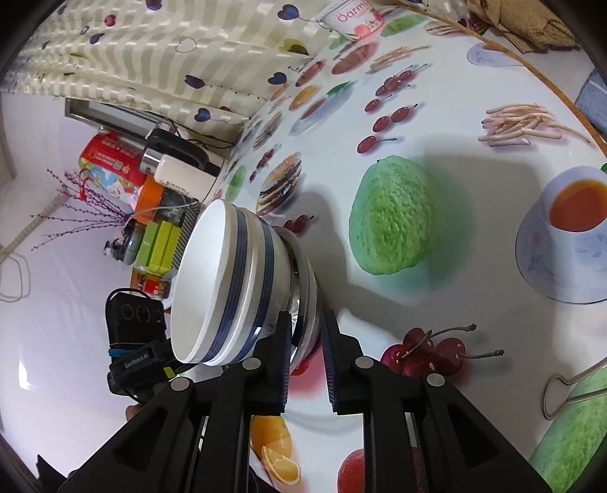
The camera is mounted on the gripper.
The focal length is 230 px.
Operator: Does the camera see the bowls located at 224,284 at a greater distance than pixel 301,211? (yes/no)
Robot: No.
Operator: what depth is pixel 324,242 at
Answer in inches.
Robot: It's about 7.4 inches away.
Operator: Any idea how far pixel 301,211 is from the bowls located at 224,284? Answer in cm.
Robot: Just about 14.4 centimeters.
